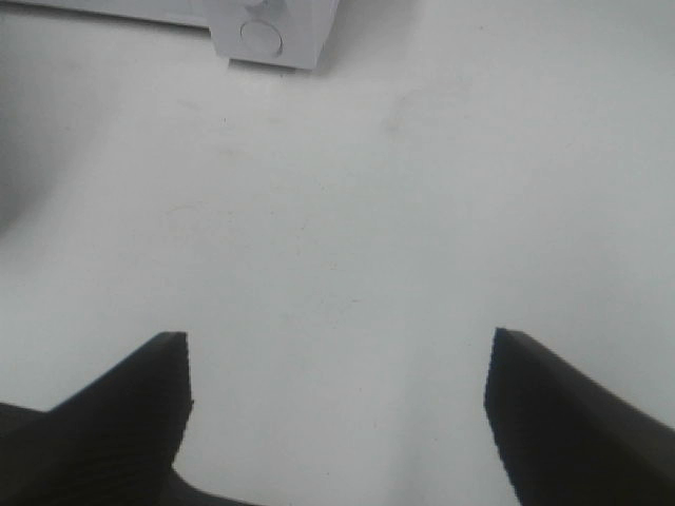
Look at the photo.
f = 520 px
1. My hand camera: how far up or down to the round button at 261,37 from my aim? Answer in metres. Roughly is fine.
0.07 m up
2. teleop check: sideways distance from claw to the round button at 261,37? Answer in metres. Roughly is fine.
0.06 m to the left
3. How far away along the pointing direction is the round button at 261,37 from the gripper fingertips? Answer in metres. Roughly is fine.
about 0.38 m
